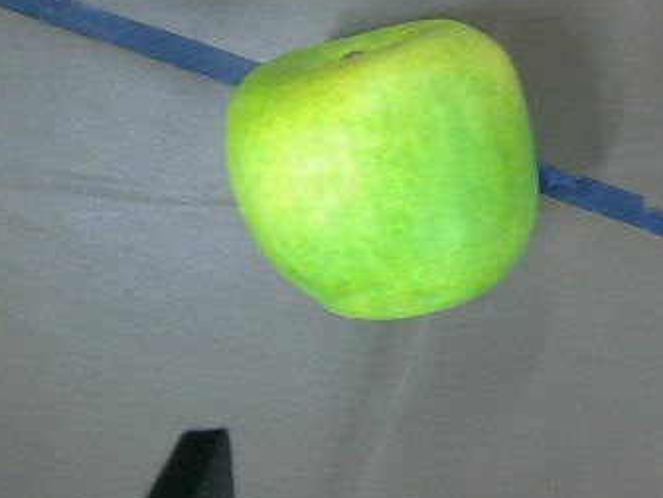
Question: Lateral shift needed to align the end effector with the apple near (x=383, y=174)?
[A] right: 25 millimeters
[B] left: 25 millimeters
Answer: B

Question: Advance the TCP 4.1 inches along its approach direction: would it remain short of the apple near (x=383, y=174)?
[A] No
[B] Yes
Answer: A

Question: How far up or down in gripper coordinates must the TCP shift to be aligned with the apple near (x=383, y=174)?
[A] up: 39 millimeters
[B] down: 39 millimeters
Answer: A

